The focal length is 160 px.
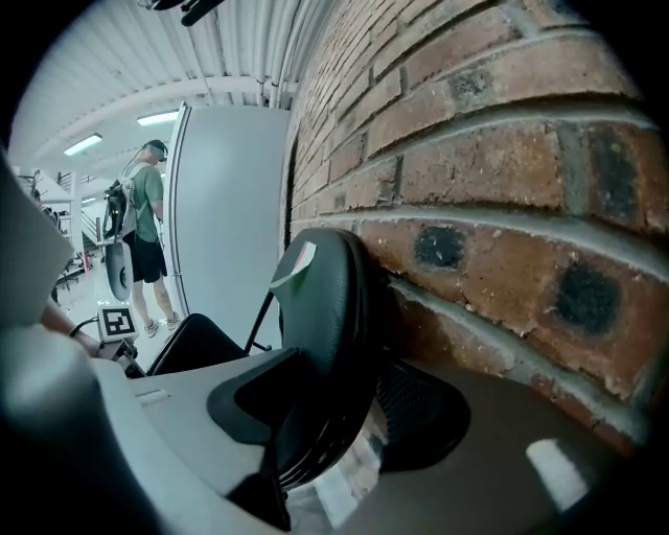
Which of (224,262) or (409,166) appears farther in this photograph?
(224,262)

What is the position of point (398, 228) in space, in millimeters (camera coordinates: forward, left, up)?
(116, -50, 34)

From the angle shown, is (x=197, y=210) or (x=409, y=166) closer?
(x=409, y=166)

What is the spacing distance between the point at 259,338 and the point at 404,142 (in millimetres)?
955

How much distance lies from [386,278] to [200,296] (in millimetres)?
846

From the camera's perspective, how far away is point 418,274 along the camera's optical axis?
0.101 meters

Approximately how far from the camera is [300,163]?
516 millimetres

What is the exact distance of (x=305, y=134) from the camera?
46.0 centimetres

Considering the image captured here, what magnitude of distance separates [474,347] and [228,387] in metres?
0.121

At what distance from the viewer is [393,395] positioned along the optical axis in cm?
8.3

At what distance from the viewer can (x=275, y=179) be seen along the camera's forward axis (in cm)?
63.2

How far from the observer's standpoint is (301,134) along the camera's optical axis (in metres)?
0.532

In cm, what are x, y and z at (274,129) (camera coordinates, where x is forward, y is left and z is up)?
(55.4, 27.9, 65.8)

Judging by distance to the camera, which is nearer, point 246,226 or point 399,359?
point 399,359

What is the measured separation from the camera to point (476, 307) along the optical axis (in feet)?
0.211

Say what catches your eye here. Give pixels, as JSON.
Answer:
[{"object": "person", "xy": [147, 226]}]

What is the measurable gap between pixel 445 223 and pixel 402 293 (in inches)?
2.55

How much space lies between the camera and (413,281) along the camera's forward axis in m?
0.105
